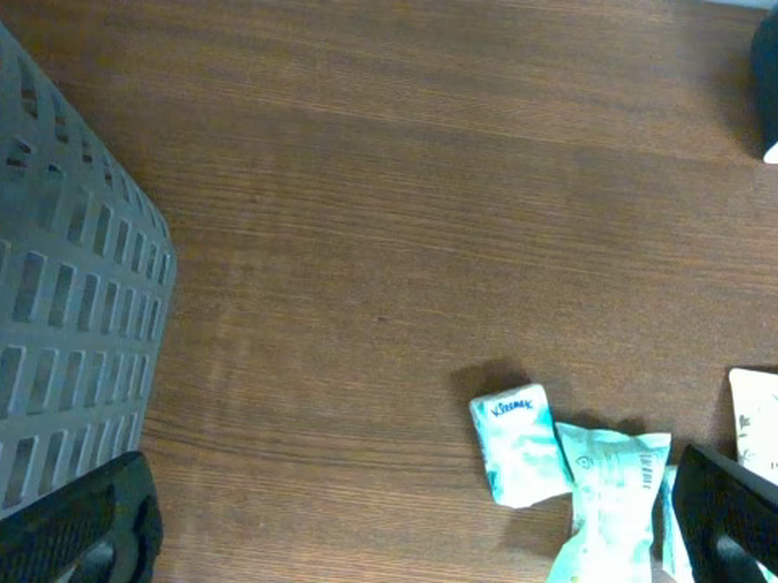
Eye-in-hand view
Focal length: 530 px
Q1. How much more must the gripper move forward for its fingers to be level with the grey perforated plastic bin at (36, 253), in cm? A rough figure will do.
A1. That'd be 12 centimeters.

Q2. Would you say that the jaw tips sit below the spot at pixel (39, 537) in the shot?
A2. No.

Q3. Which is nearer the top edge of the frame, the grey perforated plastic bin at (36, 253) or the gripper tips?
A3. The grey perforated plastic bin at (36, 253) is closer to the top edge than the gripper tips.

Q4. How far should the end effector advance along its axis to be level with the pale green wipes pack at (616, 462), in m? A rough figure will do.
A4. 0.20 meters ahead.

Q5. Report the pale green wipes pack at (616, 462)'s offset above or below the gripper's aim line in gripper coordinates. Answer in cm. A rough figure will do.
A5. It's 19 centimeters down in the gripper's frame.

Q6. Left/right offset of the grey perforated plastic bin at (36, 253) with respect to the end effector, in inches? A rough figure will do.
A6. Probably 6 inches to the left.

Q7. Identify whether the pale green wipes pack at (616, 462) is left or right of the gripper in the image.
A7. Right, that's it.

